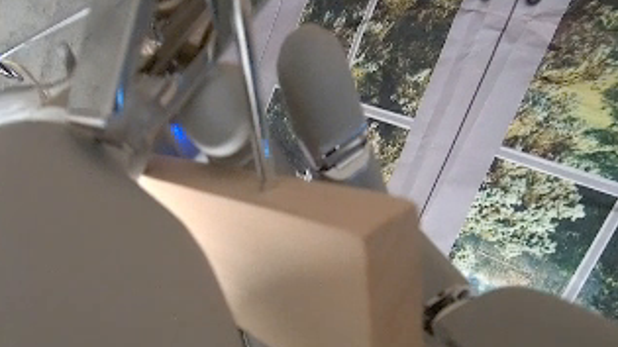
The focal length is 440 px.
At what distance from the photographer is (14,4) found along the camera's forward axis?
793 millimetres

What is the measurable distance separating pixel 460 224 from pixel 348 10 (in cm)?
31.3

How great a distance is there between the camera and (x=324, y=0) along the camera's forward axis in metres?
0.70

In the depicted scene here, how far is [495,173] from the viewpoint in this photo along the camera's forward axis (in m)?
0.54

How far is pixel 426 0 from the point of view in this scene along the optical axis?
2.011ft

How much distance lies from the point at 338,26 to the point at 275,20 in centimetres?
12.2

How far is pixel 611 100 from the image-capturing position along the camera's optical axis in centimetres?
50.3

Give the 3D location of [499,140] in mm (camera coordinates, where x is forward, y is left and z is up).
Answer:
(545, -199, 27)

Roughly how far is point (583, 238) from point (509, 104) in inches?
5.80

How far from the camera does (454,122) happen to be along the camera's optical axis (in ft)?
1.88

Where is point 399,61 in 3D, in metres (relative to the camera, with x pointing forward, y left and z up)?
(0.619, -0.105, 0.124)

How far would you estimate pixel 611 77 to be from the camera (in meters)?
0.51

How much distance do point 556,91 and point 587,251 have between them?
0.500 feet

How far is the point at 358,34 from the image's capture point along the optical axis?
0.66 meters

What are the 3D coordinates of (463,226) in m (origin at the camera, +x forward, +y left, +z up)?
(0.550, -0.171, -0.061)

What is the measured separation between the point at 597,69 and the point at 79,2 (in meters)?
0.87

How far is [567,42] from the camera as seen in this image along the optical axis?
0.53 meters

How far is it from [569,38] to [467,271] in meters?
0.24
